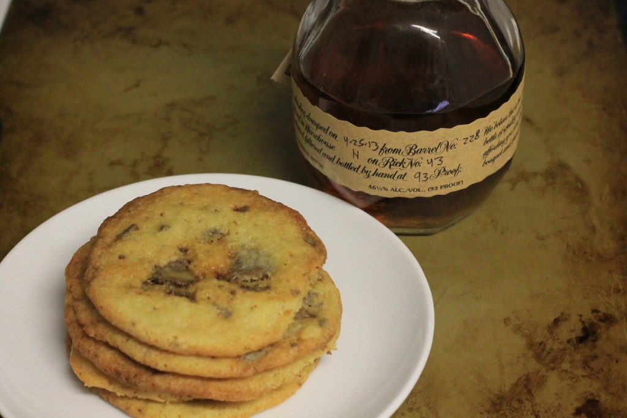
(1) Find the depth of the paper tag on bottle at 407,150.
Solution: 19.2 in
